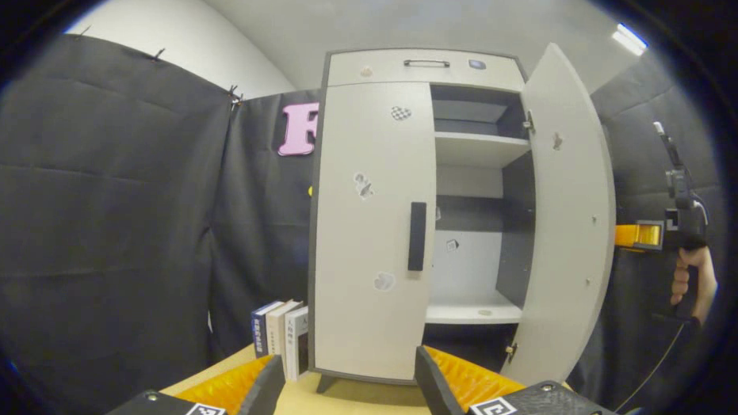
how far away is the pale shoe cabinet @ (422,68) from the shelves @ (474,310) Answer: 70.0 cm.
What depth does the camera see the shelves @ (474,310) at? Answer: 54.8 cm.
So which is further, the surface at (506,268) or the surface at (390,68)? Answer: The surface at (506,268).
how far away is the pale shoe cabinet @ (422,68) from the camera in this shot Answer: 55.0 cm.
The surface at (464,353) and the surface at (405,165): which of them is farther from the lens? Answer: The surface at (464,353).
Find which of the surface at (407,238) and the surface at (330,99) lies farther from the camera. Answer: The surface at (330,99).
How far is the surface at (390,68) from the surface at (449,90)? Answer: 16.2 cm.
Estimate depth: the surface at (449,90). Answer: 57.0 cm.
